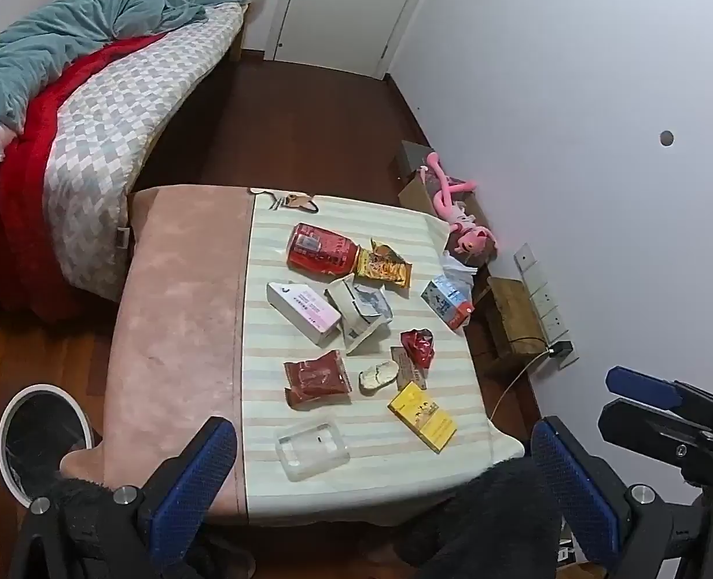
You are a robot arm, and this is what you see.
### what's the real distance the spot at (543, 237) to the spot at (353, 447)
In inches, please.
38.6 inches.

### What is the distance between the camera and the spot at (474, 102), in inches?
56.8 inches.

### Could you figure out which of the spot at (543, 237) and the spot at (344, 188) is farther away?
The spot at (344, 188).

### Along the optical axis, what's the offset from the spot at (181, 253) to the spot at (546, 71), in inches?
18.5 inches.

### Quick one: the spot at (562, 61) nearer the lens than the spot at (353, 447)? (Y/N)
N.

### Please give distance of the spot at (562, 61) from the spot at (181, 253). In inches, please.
52.7 inches.

